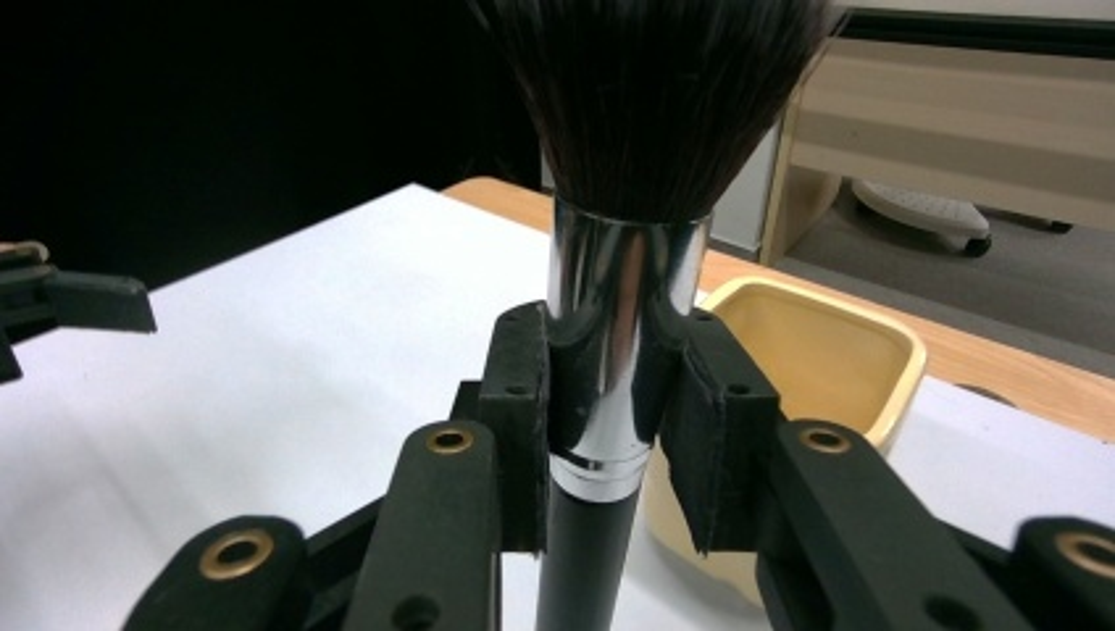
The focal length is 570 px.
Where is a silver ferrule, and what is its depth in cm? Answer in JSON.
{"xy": [624, 264], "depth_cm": 7.6}
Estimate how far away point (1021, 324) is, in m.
1.368
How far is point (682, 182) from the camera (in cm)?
6.9
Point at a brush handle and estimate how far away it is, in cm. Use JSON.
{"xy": [590, 527], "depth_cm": 10.7}
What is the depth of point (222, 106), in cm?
104.5
